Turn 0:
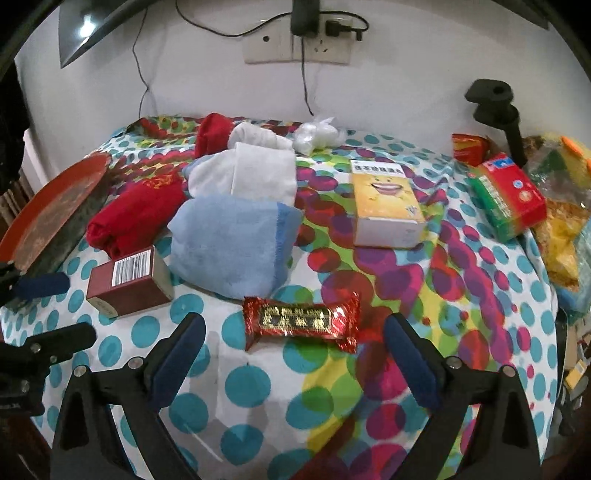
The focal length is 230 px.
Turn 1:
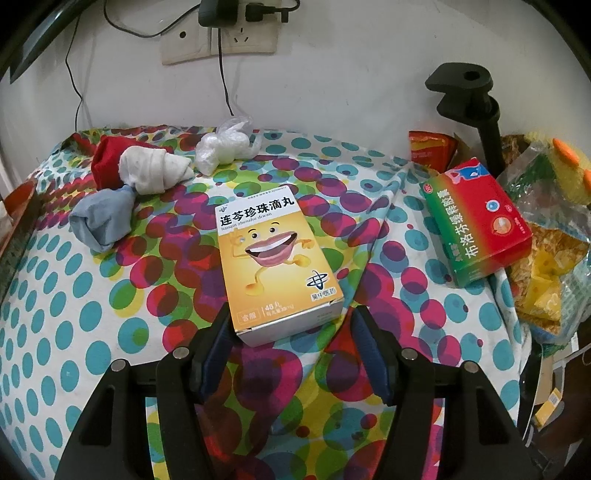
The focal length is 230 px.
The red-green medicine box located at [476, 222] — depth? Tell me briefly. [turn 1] Roughly 134 millimetres.
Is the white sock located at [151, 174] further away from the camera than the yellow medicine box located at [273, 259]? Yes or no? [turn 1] yes
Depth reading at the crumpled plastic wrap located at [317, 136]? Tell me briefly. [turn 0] Its depth is about 252 millimetres.
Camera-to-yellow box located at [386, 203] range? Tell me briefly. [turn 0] Depth: 154 millimetres.
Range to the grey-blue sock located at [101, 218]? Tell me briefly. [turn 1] Around 126 millimetres.
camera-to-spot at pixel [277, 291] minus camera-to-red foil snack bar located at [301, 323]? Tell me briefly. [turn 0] Roughly 33 millimetres farther from the camera.
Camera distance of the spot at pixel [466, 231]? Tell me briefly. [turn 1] Approximately 138 millimetres.
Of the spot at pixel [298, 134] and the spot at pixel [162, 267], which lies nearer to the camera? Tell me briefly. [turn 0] the spot at pixel [162, 267]
